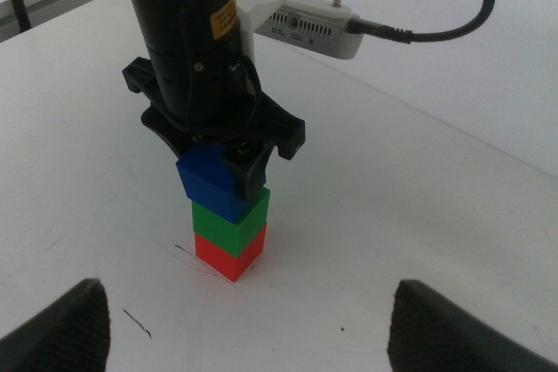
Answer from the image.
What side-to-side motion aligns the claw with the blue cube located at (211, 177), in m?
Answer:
Just about 0.02 m left.
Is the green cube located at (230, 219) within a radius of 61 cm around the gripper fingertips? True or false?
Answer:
true
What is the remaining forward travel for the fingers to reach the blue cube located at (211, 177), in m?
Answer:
Approx. 0.22 m.
